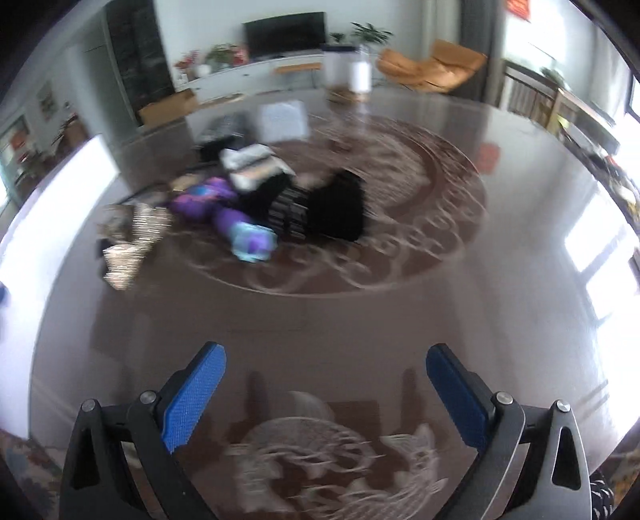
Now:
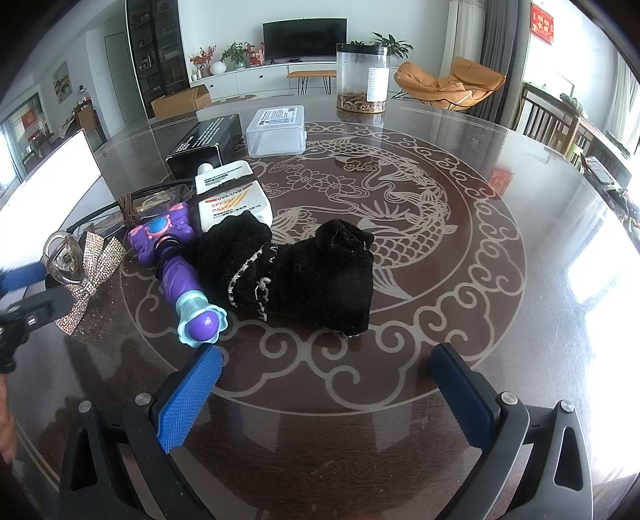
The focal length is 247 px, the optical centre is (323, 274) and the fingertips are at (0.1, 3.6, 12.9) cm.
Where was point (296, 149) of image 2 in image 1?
[297, 134]
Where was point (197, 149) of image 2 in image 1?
[218, 138]
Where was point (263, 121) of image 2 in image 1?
[266, 114]
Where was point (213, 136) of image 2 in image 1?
[230, 128]
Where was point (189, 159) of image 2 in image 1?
[213, 146]
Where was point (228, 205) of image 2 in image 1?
[256, 174]
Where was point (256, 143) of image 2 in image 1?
[263, 132]
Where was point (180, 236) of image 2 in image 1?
[224, 195]
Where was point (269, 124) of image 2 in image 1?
[272, 117]
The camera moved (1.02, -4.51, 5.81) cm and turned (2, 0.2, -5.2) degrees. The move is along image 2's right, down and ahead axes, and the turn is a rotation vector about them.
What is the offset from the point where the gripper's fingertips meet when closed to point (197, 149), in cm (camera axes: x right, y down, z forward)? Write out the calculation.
In image 1: (218, 138)
Lens distortion: too large to triangulate
Depth by eye ≈ 19.0 cm
Right of the camera ≈ -12.0 cm
Down from the camera ≈ -11.9 cm
From the fingertips = (right, down, depth) − fingertips = (-12.0, -11.9, 19.0) − (0.1, 3.6, 12.9) = (-12.1, -15.5, 6.1) cm
Is that point where the fingertips would close? no
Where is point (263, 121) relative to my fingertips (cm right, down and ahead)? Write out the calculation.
In image 1: (266, 114)
Lens distortion: too large to triangulate
Depth by eye ≈ 22.3 cm
Right of the camera ≈ -6.4 cm
Down from the camera ≈ -16.5 cm
From the fingertips = (right, down, depth) − fingertips = (-6.4, -16.5, 22.3) − (0.1, 3.6, 12.9) = (-6.5, -20.1, 9.4) cm
Is that point where the fingertips would close? no
